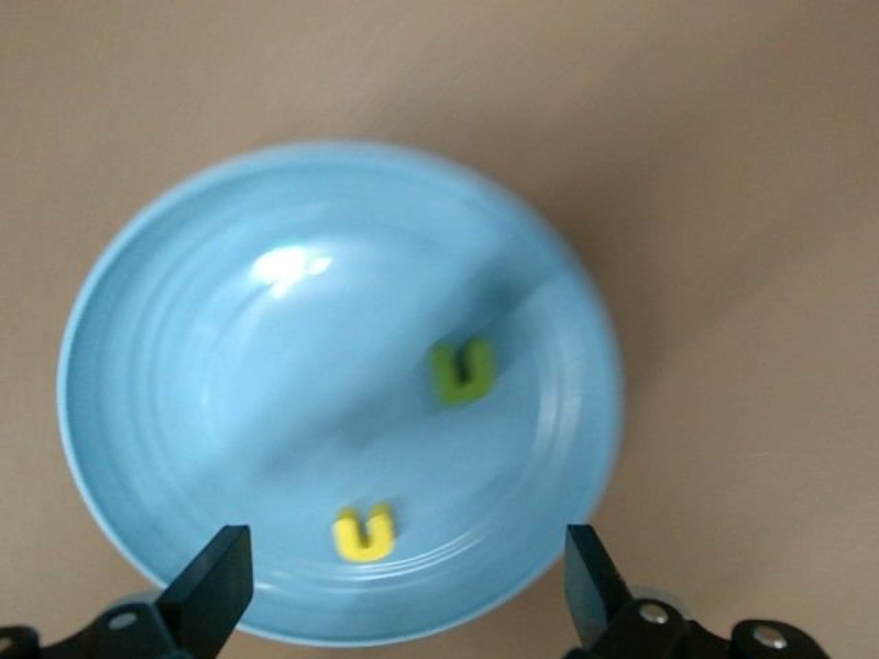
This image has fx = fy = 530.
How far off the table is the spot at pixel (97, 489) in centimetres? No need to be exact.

2 cm

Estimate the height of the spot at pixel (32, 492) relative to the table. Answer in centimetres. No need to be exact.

0 cm

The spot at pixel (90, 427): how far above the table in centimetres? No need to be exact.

2 cm

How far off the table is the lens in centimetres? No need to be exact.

20 cm

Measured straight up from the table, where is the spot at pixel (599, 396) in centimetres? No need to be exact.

2 cm

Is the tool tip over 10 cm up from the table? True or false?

false

